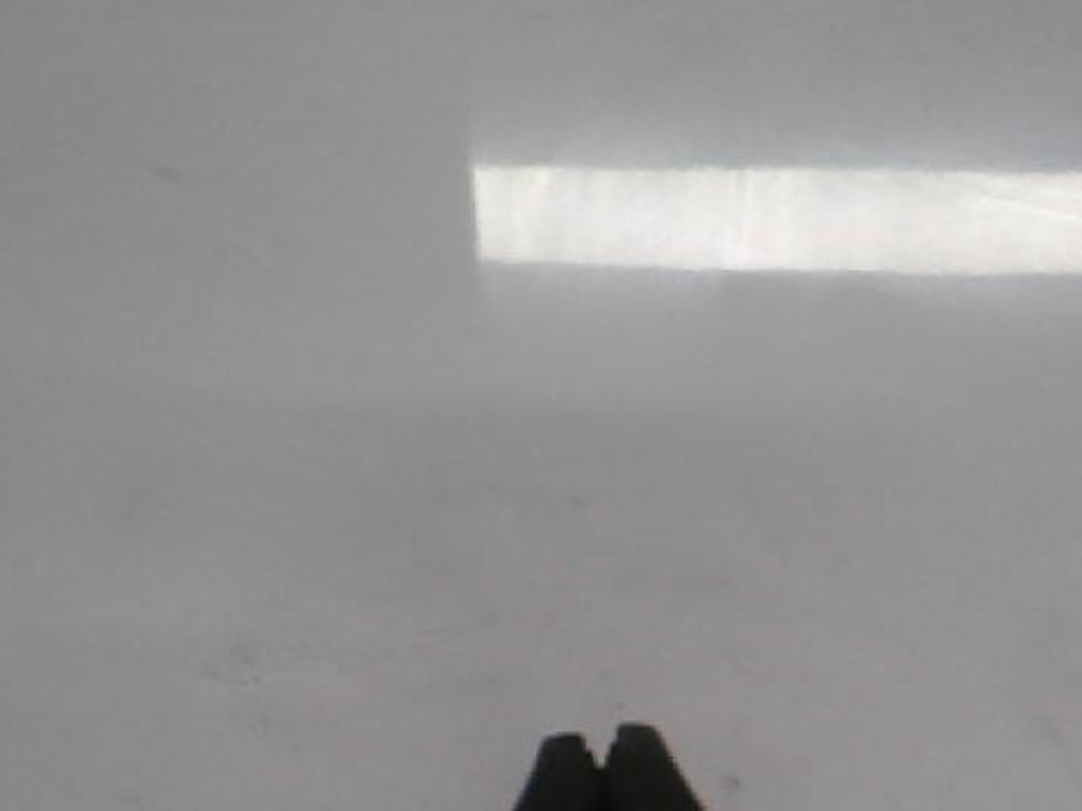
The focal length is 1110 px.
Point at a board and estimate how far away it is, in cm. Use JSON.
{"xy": [210, 446], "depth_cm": 17.2}
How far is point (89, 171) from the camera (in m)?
0.18
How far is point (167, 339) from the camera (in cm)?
17.5
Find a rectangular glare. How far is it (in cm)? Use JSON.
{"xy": [812, 223], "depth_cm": 16.6}
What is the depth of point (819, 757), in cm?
16.4
